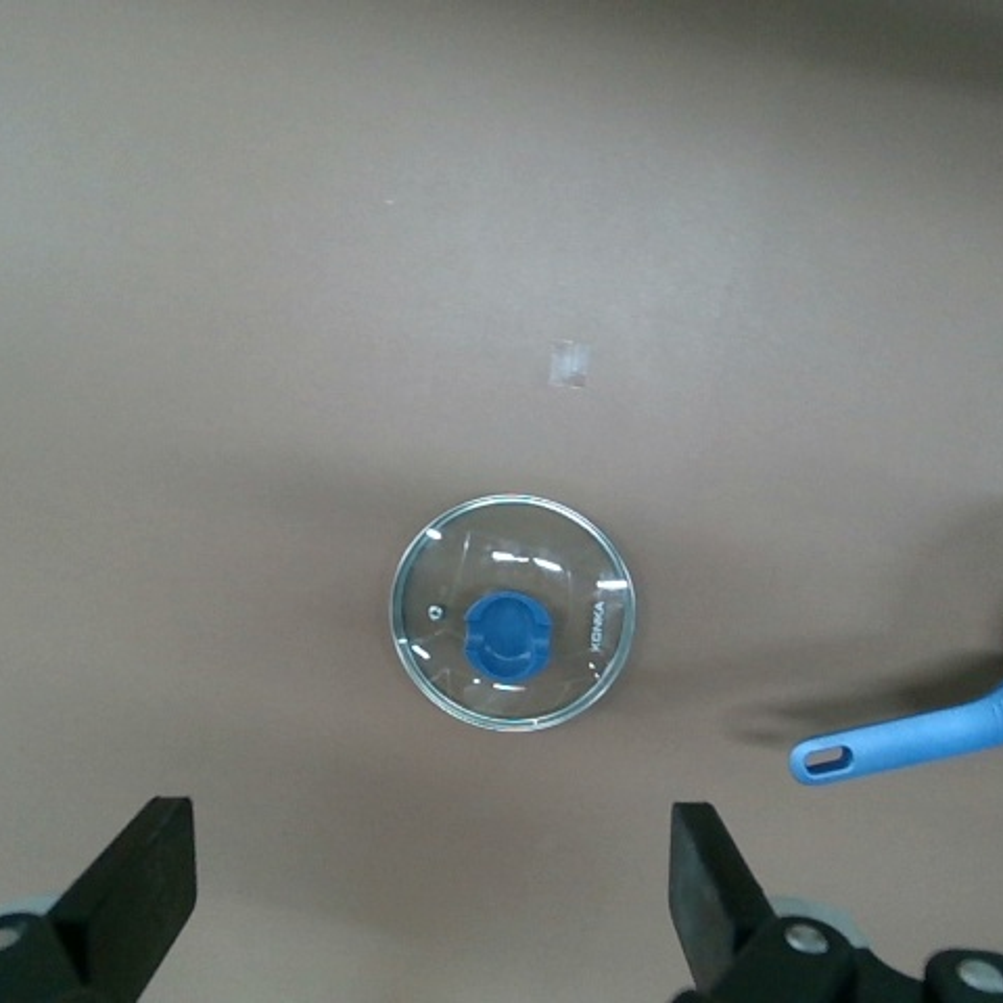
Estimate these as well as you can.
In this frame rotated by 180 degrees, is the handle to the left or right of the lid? left
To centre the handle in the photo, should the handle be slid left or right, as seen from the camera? left
